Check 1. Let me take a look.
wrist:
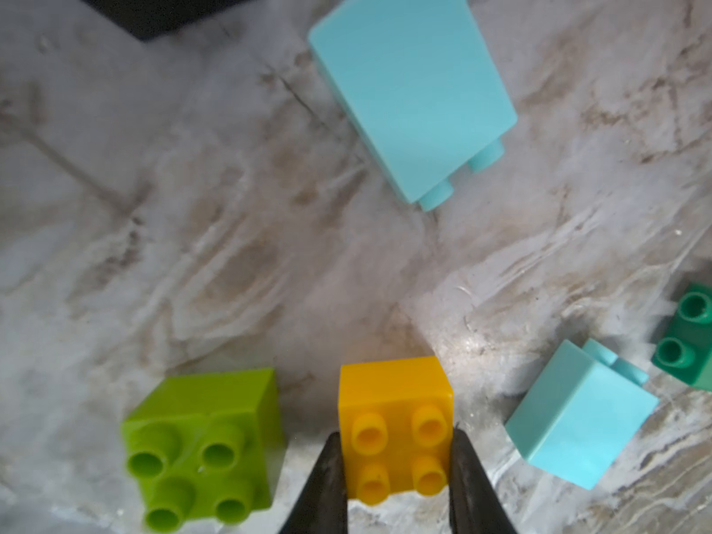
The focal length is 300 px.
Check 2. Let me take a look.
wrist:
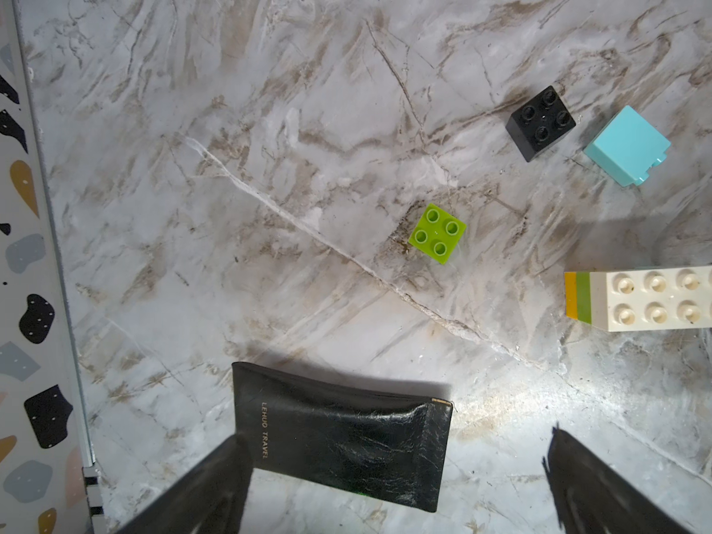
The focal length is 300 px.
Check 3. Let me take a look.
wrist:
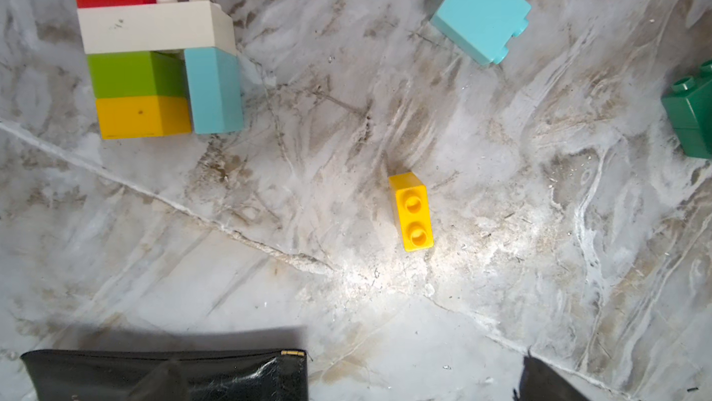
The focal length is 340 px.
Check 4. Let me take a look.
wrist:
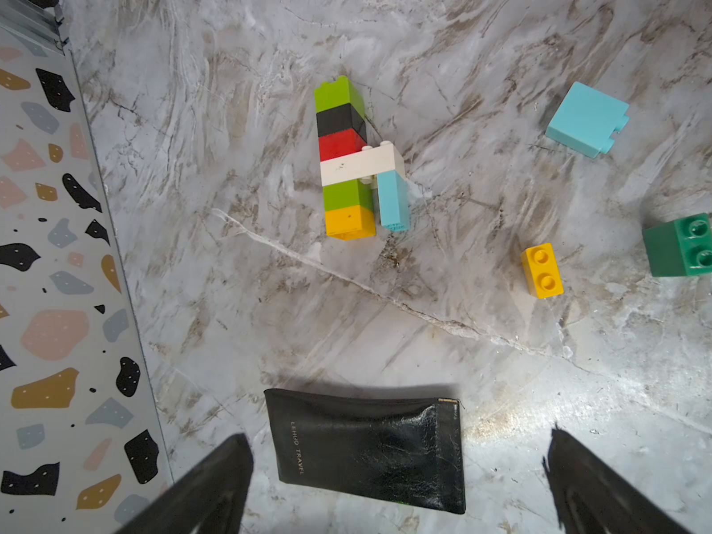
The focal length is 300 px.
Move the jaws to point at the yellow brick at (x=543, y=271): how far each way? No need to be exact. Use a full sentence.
Pointing the fingers straight at the yellow brick at (x=543, y=271) calls for a shift of 94 millimetres to the right and 4 millimetres up.

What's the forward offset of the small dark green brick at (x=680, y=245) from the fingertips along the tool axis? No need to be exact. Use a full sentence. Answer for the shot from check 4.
The remaining forward travel before the fingers are even with the small dark green brick at (x=680, y=245) is 103 millimetres.

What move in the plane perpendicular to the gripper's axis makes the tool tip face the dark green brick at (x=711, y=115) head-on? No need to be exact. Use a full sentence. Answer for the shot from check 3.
Depth aside, aligning with the dark green brick at (x=711, y=115) needs a move of 198 millimetres to the right and 38 millimetres up.

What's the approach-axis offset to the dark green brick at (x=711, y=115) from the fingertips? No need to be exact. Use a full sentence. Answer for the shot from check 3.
The fingertips would draw level with the dark green brick at (x=711, y=115) after a forward move of 119 millimetres.

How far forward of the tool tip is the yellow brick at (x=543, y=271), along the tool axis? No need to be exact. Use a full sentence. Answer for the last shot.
The approach depth from the fingertips to the yellow brick at (x=543, y=271) is about 114 millimetres.

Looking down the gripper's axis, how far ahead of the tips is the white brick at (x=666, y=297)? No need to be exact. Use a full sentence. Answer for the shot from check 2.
The remaining forward travel before the fingers are even with the white brick at (x=666, y=297) is 80 millimetres.

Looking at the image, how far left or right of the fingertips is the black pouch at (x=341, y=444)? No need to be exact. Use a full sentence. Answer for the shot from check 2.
Relative to the jaws, the side-to-side position of the black pouch at (x=341, y=444) is 44 millimetres to the left.

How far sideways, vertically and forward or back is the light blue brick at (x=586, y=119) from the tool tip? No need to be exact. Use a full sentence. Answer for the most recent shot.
Relative to the gripper's fingertips, the light blue brick at (x=586, y=119) is positioned 131 millimetres to the right, 86 millimetres up and 170 millimetres forward.

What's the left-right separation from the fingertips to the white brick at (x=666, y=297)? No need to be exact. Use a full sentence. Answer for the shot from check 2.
Measured sideways from the fingers, the position of the white brick at (x=666, y=297) is 148 millimetres to the right.

